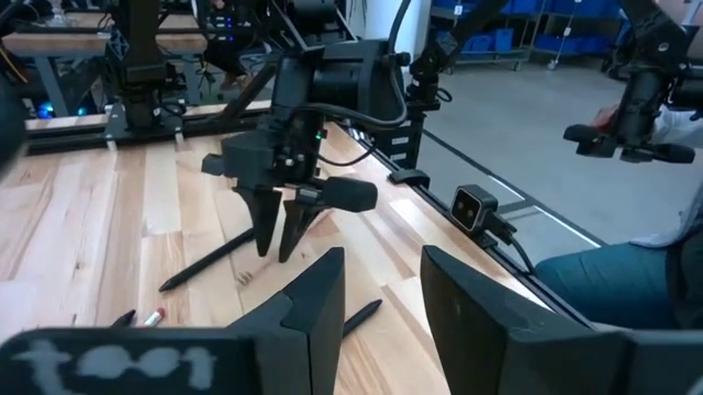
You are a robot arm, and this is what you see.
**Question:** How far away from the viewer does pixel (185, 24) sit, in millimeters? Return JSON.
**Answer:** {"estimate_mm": 1970}

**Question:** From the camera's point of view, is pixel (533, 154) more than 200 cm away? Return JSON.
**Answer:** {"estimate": true}

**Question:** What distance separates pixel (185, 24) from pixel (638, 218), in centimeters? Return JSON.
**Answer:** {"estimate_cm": 294.3}

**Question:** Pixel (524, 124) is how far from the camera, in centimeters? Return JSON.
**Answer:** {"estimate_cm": 358.4}

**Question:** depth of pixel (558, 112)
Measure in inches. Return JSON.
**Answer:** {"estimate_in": 157.7}

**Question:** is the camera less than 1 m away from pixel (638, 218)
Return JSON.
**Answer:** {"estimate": false}

